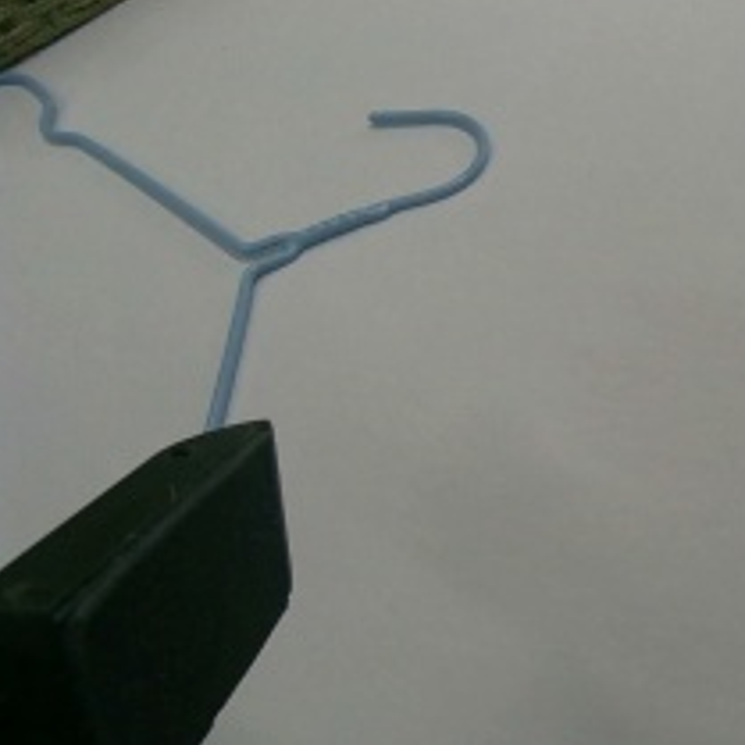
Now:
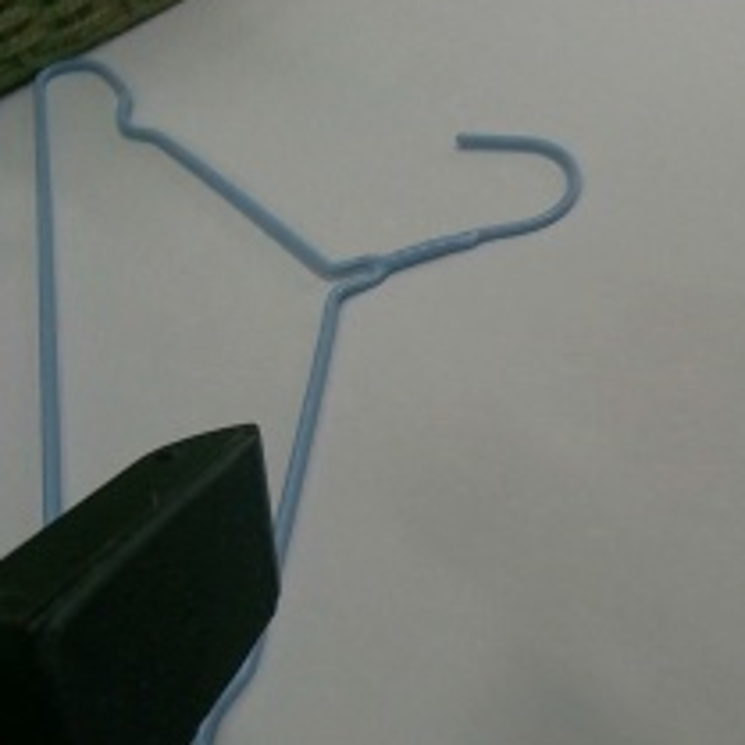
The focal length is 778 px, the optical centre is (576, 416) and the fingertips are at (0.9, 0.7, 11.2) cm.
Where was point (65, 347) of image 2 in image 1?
out of view
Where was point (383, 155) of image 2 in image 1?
[297, 138]
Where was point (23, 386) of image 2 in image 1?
out of view
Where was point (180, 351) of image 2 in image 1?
[100, 341]
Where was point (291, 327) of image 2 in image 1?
[208, 310]
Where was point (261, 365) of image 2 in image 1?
[180, 348]
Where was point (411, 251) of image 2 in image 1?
[323, 226]
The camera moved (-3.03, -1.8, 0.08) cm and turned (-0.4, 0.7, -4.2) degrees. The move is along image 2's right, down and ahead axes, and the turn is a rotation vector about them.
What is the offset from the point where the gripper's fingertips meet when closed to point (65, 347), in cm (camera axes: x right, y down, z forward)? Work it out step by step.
Same point in image 1: out of view, so can't triangulate
Depth by eye ≈ 27.0 cm
Right of the camera ≈ -17.9 cm
Down from the camera ≈ -2.4 cm
From the fingertips = (right, down, depth) − fingertips = (-17.9, -2.4, 27.0) − (0.9, 0.7, 11.2) = (-18.8, -3.1, 15.8) cm
Is that point where the fingertips would close? no
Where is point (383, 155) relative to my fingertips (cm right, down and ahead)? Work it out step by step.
Same point in image 1: (297, 138)
Lens distortion: small
Without the rotation = (297, 138) rotated by (0.4, -0.7, 4.2) degrees = (307, 110)
Disparity in x = 307 − 383 = -76 px
Pixels from centre = 307 − 576 = -269 px
Depth = (focal length × move right − pixels from centre × move ahead) ÷ disparity = (778 × (-3.03) − (-269) × 0.08) ÷ (-76) = (-2357.34 − (-21.52)) ÷ (-76) = -2335.82 ÷ (-76) = 30.7 cm
Right of the camera = (x − centre x) × depth ÷ focal length = (383 − 576) × 30.7 ÷ 778 = -7.6 cm
Down from the camera = (y − centre y) × depth ÷ focal length = (155 − 416) × 30.7 ÷ 778 = -10.3 cm
From the fingertips = (right, down, depth) − fingertips = (-7.6, -10.3, 30.7) − (0.9, 0.7, 11.2) = (-8.5, -11.0, 19.5) cm
Is that point where the fingertips would close? no
